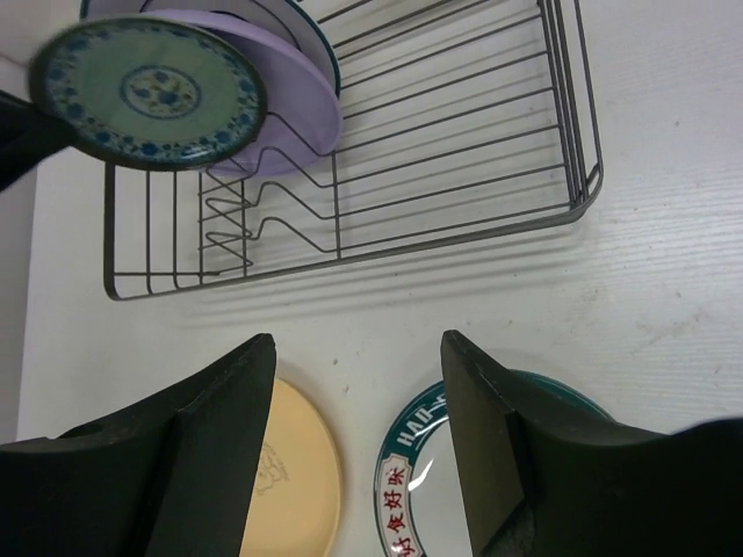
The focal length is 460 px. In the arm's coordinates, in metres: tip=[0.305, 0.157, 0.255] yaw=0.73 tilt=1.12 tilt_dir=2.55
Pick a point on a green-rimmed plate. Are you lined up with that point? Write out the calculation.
Green-rimmed plate: at (401, 470)
Going straight down, the gripper lands at: (507, 354)
Error right in the picture ≈ -0.082 m
Error up in the picture ≈ -0.089 m
Picture right, in the arm's axes = (cos(yaw), sin(yaw)) = (cos(0.73), sin(0.73)) = (0.745, 0.667)
Picture up, in the arm's axes = (-sin(yaw), cos(yaw)) = (-0.667, 0.745)
Move = error right × picture right + error up × picture up = -0.082 × (0.745, 0.667) + (-0.089) × (-0.667, 0.745) = (-0.002, -0.121) m
Target = tip + move = (0.305, 0.157) + (-0.002, -0.121) = (0.303, 0.036) m
Length of the move = √((-0.002)² + (-0.121)²) = 0.121 m
Lined up (within 0.02 m)? 0.121 ≥ 0.02, so no
